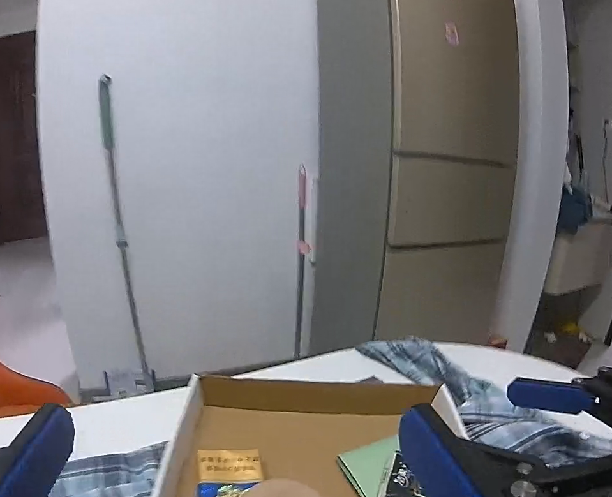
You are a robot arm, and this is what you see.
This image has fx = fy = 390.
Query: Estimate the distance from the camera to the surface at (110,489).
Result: 0.24 m
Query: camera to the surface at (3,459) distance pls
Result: 0.06 m
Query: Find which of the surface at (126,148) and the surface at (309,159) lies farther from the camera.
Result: the surface at (309,159)
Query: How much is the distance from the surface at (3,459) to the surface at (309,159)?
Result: 1.40 m
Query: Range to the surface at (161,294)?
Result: 1.32 m
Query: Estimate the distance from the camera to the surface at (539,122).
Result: 1.28 m
